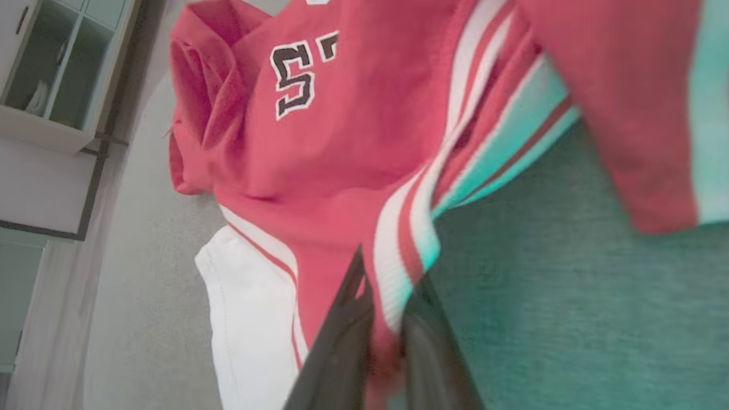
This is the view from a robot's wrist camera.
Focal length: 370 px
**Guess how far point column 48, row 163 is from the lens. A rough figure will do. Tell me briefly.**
It's roughly 184 cm from the lens.

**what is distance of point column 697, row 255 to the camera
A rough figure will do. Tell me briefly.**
Roughly 9 cm.

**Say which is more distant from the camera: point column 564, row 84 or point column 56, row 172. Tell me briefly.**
Point column 56, row 172 is the more distant one.

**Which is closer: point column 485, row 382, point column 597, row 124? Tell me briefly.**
Looks like point column 597, row 124.

